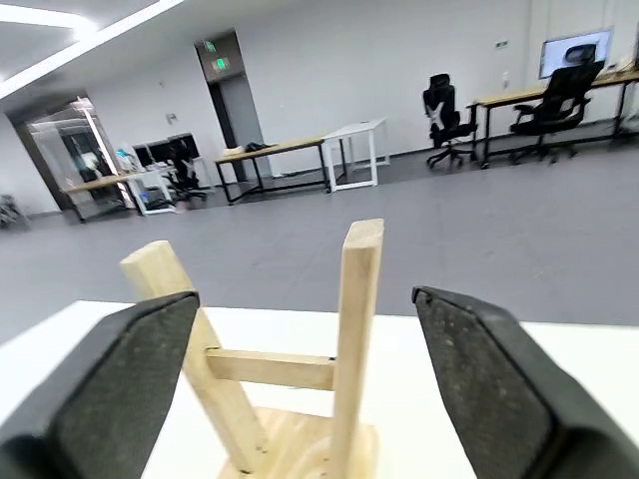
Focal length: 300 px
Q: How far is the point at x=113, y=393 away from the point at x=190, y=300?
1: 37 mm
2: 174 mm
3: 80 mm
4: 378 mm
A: 1
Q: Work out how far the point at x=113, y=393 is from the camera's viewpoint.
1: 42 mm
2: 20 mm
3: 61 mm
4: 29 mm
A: 3
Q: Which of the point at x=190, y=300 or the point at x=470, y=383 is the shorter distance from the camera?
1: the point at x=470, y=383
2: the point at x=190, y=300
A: 1
